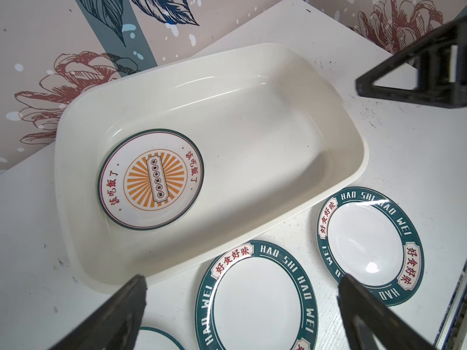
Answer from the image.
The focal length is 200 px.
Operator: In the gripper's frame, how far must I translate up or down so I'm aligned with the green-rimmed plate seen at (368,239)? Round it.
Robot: Move the gripper 17cm down.
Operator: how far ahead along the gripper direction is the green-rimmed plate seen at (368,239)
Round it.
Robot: Around 20cm forward.
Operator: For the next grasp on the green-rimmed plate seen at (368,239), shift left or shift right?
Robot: Hmm, right.
